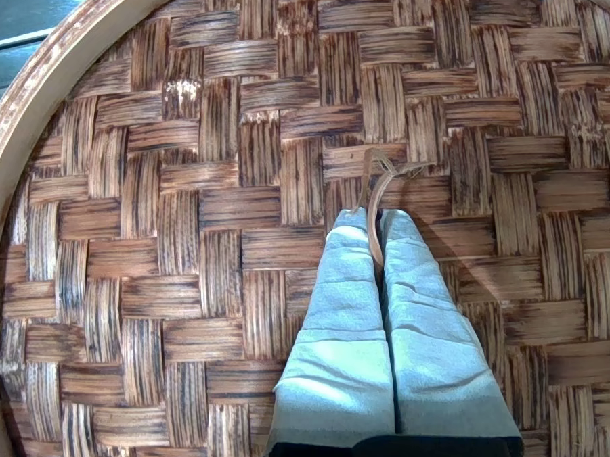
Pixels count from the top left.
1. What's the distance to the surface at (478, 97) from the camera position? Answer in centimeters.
About 14.6 centimeters.
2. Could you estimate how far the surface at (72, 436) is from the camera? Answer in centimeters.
About 15.6 centimeters.
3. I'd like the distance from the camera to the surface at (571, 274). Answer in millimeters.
About 135 millimeters.
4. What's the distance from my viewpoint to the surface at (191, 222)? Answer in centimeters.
About 15.5 centimeters.
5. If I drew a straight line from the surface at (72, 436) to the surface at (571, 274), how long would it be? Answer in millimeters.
About 177 millimeters.
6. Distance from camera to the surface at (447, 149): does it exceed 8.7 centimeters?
Yes.
